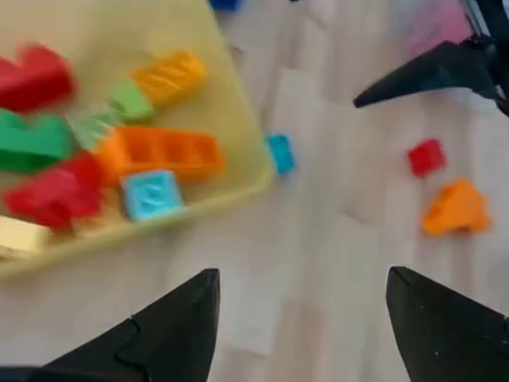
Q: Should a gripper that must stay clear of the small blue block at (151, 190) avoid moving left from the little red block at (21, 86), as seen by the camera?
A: No.
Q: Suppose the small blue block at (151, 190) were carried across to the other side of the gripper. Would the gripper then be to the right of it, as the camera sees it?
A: No.
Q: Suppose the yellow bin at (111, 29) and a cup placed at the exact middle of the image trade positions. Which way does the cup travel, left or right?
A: Left.
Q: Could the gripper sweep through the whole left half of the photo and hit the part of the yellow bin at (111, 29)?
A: Yes.
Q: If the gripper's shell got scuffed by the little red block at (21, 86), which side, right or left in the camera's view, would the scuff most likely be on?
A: Left.
